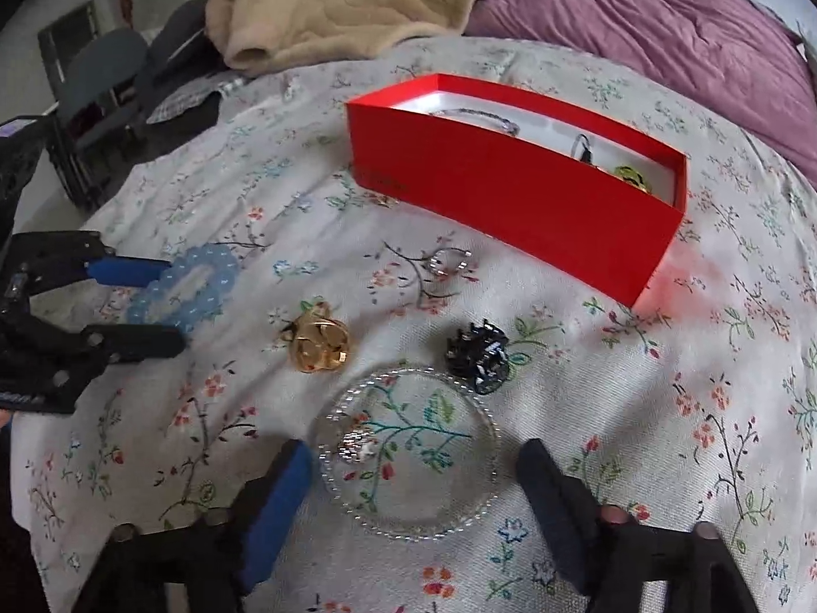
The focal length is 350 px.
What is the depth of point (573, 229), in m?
0.14
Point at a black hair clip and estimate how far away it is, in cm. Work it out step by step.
Pixel: (478, 353)
Edge pixels: (457, 332), (505, 381)
Size in pixels = √((505 - 457)² + (381 - 332)²) = 69 px
Physical size ≈ 2.5 cm
Distance from the camera = focal length · physical size / size in pixels = 350 · 2.5 / 69 = 12.7 cm
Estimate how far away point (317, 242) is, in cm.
17.5
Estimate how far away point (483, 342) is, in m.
0.12
